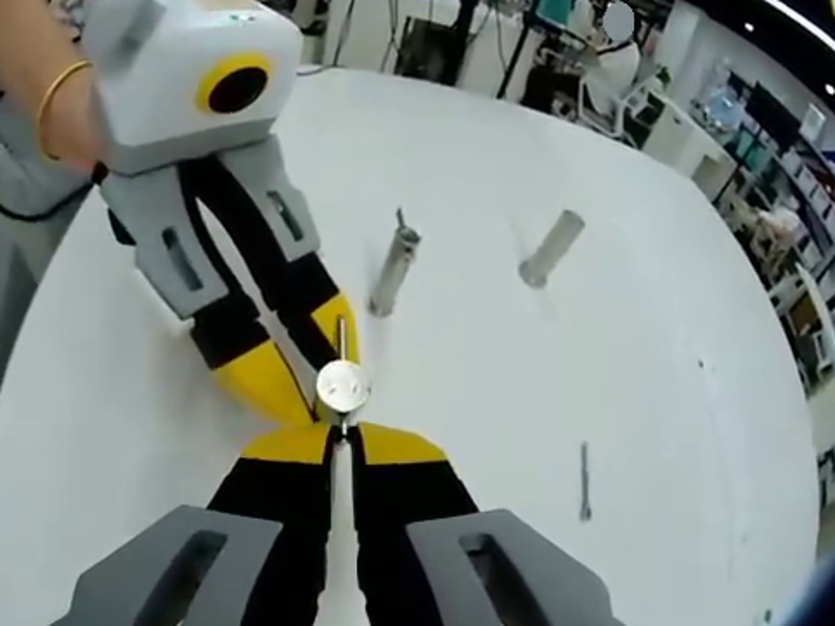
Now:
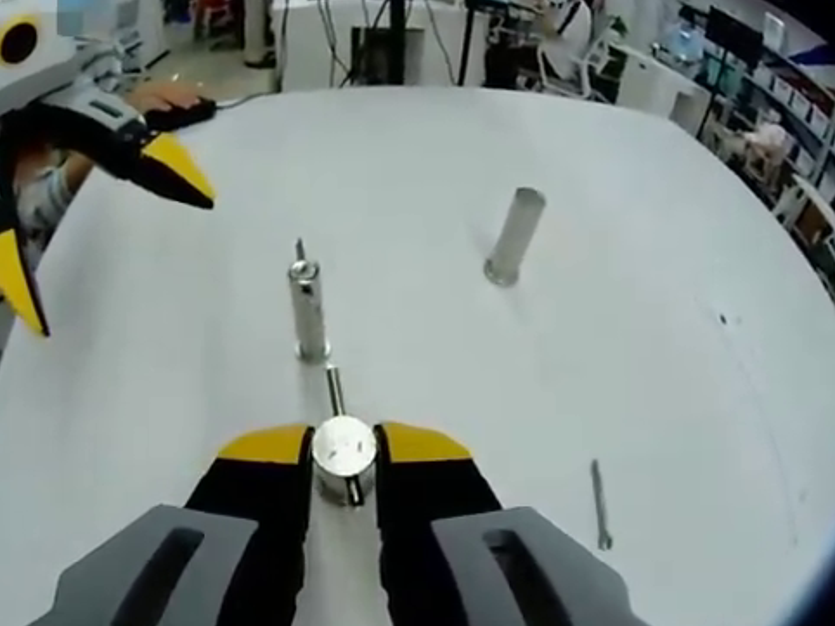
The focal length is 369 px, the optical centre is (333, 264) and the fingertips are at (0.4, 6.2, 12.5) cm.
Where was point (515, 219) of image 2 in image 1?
[556, 235]
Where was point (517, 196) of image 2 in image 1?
[562, 216]
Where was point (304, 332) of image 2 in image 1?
[383, 286]
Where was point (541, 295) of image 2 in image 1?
[562, 304]
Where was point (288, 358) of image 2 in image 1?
[356, 307]
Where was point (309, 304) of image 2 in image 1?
[405, 263]
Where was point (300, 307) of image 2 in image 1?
[395, 265]
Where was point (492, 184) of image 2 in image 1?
[536, 199]
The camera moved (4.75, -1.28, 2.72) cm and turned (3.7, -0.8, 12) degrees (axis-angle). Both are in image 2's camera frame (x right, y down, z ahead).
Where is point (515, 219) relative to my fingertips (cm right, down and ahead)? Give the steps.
Same point in image 1: (556, 235)
Lens distortion: too large to triangulate
Estimated depth ≈ 19.4 cm
Right of the camera ≈ 10.5 cm
Down from the camera ≈ -2.6 cm
Offset = (right, down, depth) − fingertips = (10.5, -2.6, 19.4) − (0.4, 6.2, 12.5) = (10.1, -8.8, 6.9) cm
Is that point where the fingertips would close? no
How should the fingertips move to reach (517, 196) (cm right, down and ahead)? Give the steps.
Same point in image 1: (562, 216)
Lens distortion: too large to triangulate
Estimated depth ≈ 18.9 cm
Right of the camera ≈ 10.5 cm
Down from the camera ≈ -3.8 cm
Offset = (right, down, depth) − fingertips = (10.5, -3.8, 18.9) − (0.4, 6.2, 12.5) = (10.1, -10.0, 6.4) cm
Is that point where the fingertips would close? no
